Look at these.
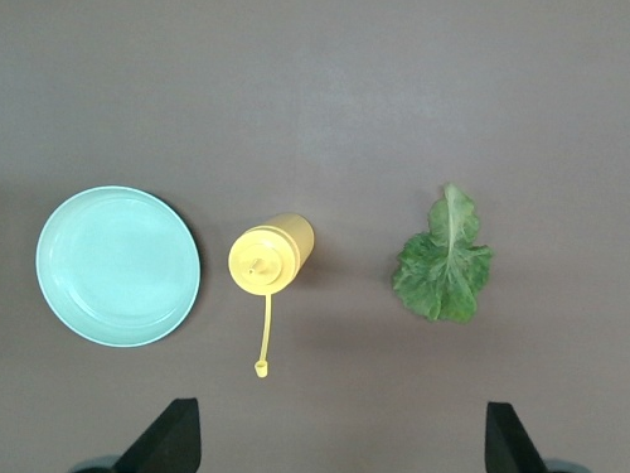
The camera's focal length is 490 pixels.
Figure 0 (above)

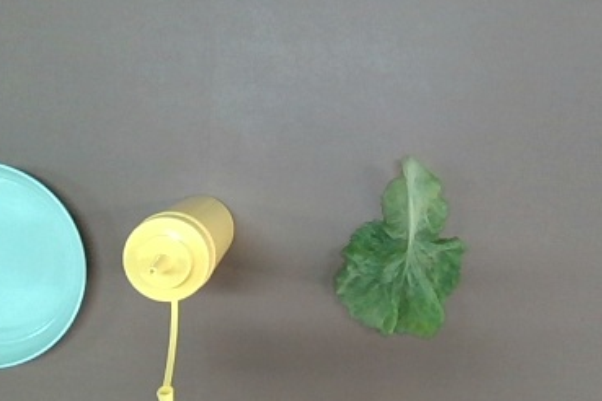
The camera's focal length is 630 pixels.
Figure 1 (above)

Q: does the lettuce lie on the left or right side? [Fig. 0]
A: right
